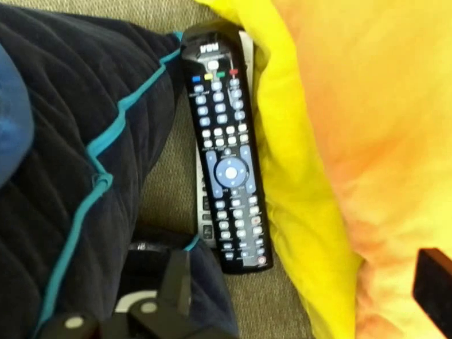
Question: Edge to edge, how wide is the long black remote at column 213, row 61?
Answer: 48 millimetres.

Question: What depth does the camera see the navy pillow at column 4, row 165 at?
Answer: 128 millimetres.

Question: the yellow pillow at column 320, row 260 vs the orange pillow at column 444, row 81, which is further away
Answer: The yellow pillow.

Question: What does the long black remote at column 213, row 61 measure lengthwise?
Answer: 214 millimetres.

